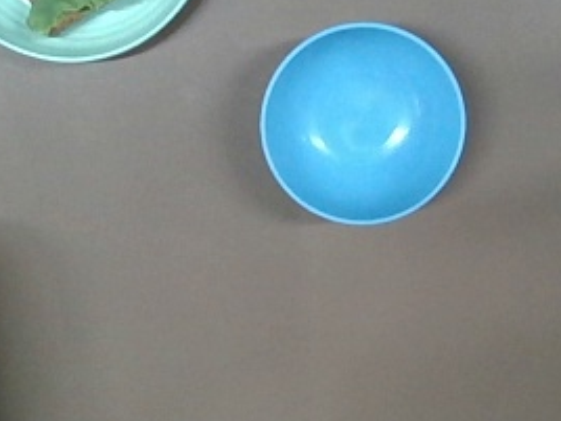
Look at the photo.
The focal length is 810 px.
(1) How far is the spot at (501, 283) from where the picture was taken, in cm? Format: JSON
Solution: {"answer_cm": 61.4}
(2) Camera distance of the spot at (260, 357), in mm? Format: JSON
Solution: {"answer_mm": 636}
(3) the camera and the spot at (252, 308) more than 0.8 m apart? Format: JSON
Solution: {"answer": false}
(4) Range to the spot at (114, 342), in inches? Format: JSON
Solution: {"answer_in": 25.1}
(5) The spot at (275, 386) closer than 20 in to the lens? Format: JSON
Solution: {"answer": false}
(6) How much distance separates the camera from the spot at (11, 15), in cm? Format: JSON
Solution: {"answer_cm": 57.2}
